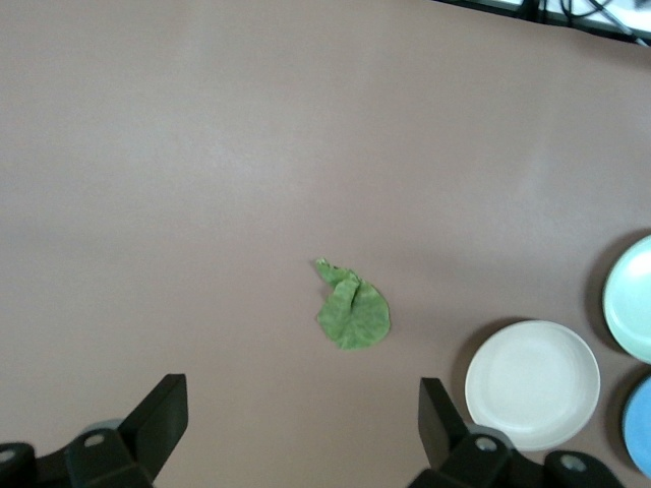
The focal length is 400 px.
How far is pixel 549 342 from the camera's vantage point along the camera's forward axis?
1.923ft

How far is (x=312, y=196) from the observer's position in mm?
575

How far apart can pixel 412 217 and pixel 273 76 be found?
28.3 centimetres

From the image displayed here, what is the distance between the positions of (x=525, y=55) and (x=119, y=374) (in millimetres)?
764

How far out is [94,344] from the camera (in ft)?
1.977

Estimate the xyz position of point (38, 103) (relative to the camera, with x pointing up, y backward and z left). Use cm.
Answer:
(21.0, -56.4, 41.9)

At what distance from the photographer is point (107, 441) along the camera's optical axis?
106 millimetres

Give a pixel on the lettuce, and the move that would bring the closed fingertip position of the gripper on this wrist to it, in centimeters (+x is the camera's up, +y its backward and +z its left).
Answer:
(352, 310), offset (-3.0, -42.1, -4.5)

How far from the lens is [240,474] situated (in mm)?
624

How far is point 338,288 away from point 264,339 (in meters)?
0.139

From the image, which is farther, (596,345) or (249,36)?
(596,345)

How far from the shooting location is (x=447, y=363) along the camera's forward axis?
60.0 centimetres

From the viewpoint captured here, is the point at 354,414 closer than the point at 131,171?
No

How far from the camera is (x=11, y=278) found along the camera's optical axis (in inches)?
23.33

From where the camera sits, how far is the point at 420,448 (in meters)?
0.616

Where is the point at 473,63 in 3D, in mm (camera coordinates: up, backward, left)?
(261, -551, -204)

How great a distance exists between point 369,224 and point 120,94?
0.404m
